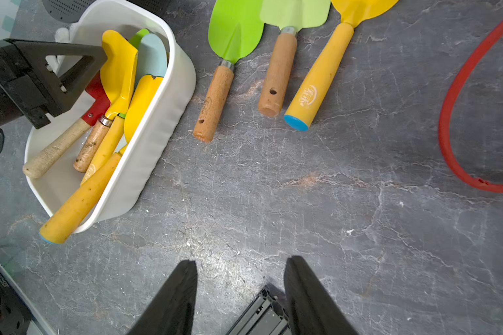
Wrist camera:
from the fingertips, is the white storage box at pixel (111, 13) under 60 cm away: Yes.
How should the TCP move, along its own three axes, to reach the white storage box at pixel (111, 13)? Left by 16.3 cm; up by 11.0 cm; forward by 25.1 cm.
